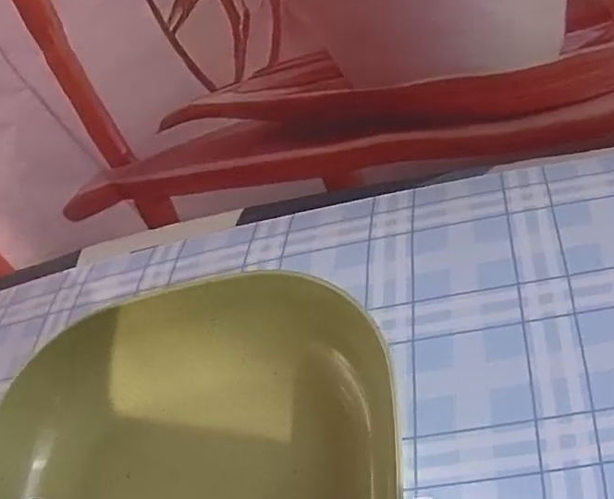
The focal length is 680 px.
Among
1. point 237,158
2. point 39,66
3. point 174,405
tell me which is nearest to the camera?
point 174,405

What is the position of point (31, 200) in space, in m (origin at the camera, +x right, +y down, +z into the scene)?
(-0.176, -0.036, 0.421)

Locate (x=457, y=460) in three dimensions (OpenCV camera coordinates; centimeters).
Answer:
(4.1, 5.8, 18.3)

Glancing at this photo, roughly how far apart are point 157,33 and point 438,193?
0.170m

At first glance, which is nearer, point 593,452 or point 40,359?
point 593,452

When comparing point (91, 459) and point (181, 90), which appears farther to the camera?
point (181, 90)

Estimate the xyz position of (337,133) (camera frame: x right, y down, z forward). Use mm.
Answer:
(16, -63, 374)

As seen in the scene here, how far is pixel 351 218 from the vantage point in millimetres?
271

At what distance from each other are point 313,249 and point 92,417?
10.5 cm

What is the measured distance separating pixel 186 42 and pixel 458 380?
22.7cm

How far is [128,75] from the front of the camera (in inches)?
14.06

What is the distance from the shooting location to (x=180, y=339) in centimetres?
20.2

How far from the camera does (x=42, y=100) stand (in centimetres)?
37.0

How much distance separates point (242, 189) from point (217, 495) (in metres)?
0.249

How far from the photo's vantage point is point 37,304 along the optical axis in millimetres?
317

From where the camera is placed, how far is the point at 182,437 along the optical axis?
0.195 m

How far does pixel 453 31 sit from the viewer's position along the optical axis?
0.319 m

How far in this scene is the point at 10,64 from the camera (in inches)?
13.77

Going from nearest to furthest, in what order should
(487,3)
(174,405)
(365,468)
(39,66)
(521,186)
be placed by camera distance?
(365,468), (174,405), (521,186), (487,3), (39,66)

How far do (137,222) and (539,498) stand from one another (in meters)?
0.330

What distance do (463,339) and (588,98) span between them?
19.3cm

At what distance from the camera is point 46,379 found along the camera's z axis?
206 mm

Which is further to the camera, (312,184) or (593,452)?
(312,184)
